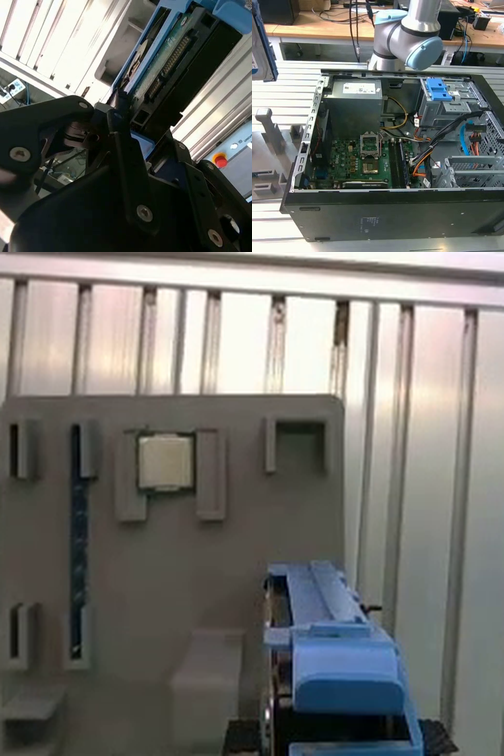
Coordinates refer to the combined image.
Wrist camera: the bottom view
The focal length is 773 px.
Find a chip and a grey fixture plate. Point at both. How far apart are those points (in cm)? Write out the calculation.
Chip: at (165, 458), depth: about 45.6 cm
Grey fixture plate: at (169, 569), depth: about 46.3 cm
Difference across the image: about 6.6 cm
Depth difference = 46.3 - 45.6 = 0.7 cm
Straight-line distance = sqrt(difference across the image^2 + depth difference^2) = sqrt(6.6^2 + 0.7^2) = 6.6 cm
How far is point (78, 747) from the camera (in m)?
0.46
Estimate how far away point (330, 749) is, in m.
0.12
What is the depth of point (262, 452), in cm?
46.4
